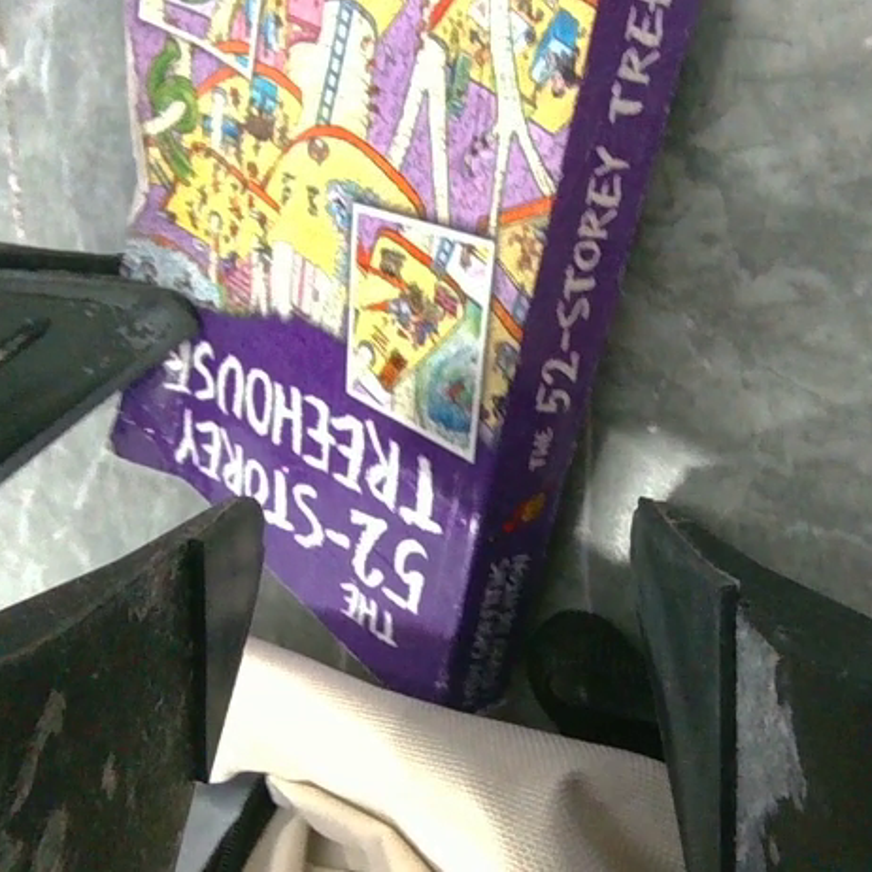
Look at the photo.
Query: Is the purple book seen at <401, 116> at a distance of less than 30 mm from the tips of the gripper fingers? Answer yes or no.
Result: No
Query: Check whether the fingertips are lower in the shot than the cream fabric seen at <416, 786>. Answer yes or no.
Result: No
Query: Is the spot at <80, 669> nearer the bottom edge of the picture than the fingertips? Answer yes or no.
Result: Yes
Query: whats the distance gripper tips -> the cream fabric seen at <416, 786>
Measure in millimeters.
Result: 48
